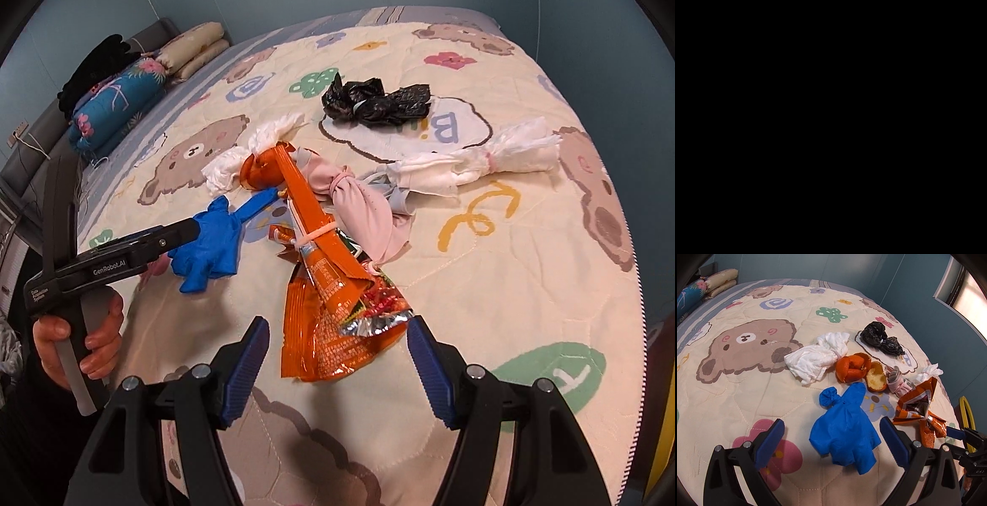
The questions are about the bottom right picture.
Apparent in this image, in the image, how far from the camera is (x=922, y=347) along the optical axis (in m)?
0.717

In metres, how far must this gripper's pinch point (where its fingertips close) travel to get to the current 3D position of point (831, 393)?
0.034

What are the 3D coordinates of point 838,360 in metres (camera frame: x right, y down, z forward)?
(0.011, -0.041, 0.189)

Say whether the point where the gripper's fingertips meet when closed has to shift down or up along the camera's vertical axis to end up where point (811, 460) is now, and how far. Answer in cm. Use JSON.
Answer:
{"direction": "down", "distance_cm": 4.5}

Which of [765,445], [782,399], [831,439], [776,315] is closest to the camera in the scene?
[765,445]

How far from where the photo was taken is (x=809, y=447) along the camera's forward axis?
0.385 ft

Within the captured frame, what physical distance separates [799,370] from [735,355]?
135mm

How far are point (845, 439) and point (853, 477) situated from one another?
53 mm

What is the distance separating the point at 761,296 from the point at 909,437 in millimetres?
624

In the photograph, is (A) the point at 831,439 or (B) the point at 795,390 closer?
(A) the point at 831,439

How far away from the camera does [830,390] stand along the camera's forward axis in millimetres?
155

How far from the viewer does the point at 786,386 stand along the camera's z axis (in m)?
0.158

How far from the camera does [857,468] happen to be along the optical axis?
0.103 m

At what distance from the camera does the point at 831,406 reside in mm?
156

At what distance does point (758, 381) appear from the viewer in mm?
150

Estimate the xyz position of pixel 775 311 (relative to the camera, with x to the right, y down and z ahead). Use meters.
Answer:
(-0.159, -0.211, 0.263)

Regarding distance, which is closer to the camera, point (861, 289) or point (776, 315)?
point (776, 315)

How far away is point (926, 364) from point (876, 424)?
32.3 cm

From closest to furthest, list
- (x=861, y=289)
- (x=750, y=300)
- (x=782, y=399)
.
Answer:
1. (x=782, y=399)
2. (x=750, y=300)
3. (x=861, y=289)

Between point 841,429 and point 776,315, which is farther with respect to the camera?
point 776,315

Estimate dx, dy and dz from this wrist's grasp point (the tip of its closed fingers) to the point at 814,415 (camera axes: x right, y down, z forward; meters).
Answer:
(-0.022, 0.002, 0.013)

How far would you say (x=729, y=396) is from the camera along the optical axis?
12.3cm

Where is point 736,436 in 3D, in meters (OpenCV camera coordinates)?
(-0.113, 0.060, 0.098)

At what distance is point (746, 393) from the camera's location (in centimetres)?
13.5

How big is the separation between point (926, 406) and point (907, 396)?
0.117 ft

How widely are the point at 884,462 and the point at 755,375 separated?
22.1 cm

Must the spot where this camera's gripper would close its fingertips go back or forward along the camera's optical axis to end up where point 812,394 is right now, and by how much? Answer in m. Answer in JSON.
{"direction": "forward", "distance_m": 0.030}
